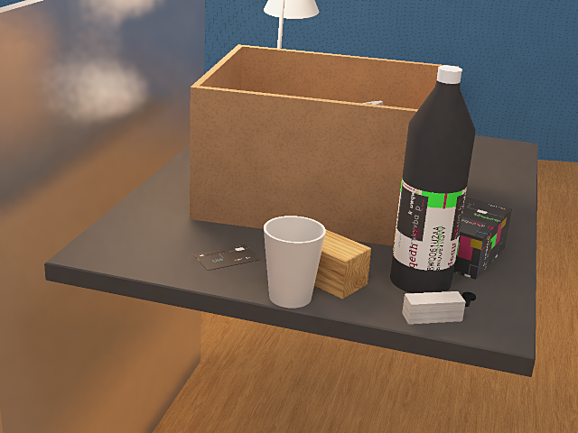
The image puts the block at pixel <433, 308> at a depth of 107 centimeters.
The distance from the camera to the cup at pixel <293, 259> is 105 centimeters.
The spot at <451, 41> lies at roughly 371 centimeters from the camera.
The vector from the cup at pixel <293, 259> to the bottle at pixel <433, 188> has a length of 21 centimeters.
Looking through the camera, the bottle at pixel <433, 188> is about 108 centimeters away.
